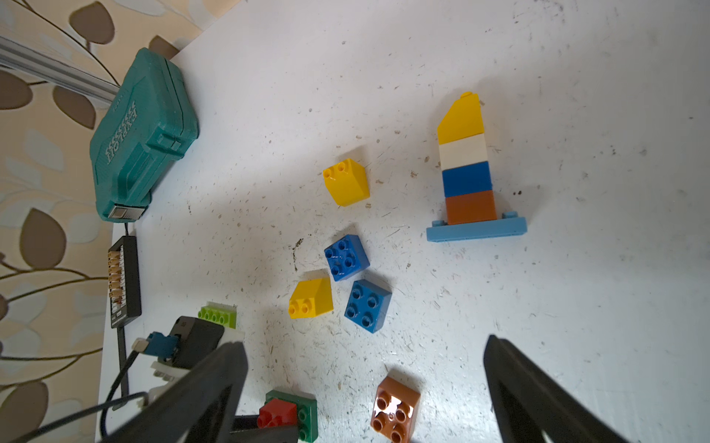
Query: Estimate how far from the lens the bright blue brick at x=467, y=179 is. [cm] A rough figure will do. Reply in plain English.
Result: Seen from the camera, the bright blue brick at x=467, y=179 lies at a depth of 18 cm.
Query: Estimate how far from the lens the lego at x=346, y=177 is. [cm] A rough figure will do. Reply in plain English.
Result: Seen from the camera, the lego at x=346, y=177 lies at a depth of 23 cm.
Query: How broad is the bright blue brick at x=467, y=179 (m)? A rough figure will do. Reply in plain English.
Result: The bright blue brick at x=467, y=179 is roughly 0.02 m across.
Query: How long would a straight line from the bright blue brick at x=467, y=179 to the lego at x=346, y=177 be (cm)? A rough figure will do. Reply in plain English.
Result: The straight-line distance between the bright blue brick at x=467, y=179 and the lego at x=346, y=177 is 10 cm.
